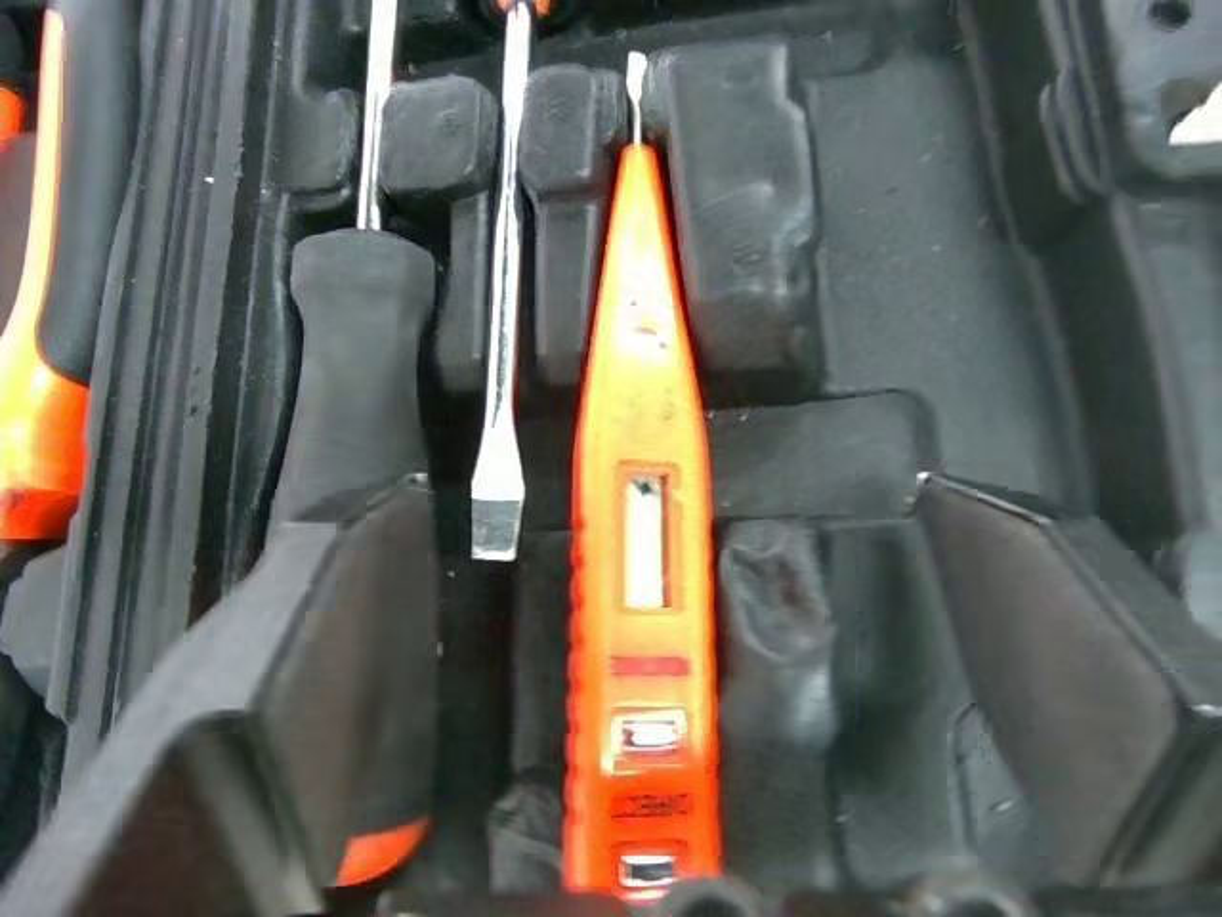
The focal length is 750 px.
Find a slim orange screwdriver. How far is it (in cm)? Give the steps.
Location: (642, 535)
Endpoints: (575, 477), (709, 477)
Apparent size = 709 - 575 = 134 px
Real size ~ 1.8 cm
Depth = focal length * real size / apparent size = 750 * 1.8 / 134 = 10.1 cm
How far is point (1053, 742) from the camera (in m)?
0.075
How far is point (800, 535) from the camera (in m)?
0.099
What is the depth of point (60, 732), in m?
0.110
